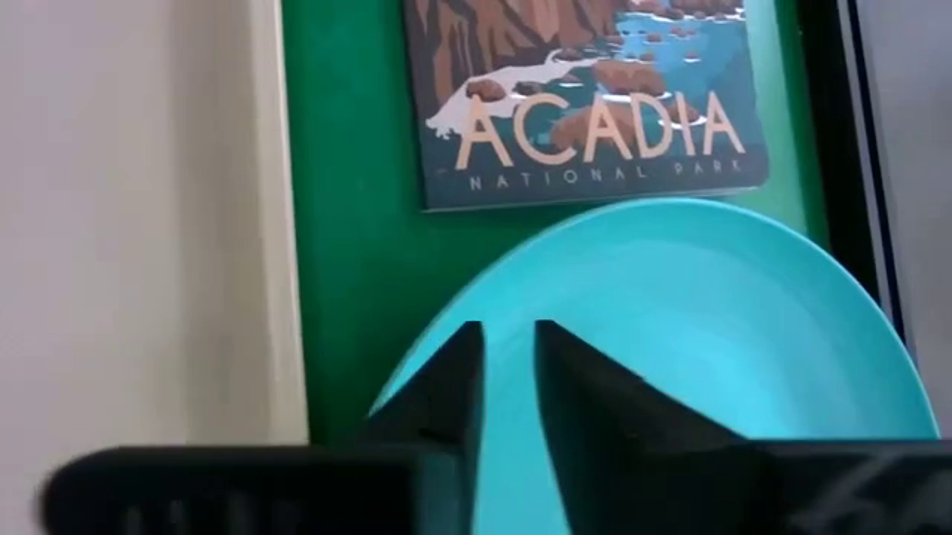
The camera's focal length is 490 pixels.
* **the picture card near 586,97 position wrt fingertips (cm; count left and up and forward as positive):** -3.3, 5.1, 10.4
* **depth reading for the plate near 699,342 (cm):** 19.8
